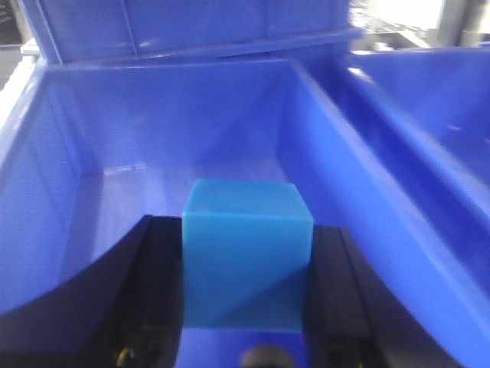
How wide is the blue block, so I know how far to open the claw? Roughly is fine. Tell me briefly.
roughly 3 centimeters

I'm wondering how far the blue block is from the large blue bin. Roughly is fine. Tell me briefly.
roughly 50 centimeters

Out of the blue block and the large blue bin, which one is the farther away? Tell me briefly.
The large blue bin is further.

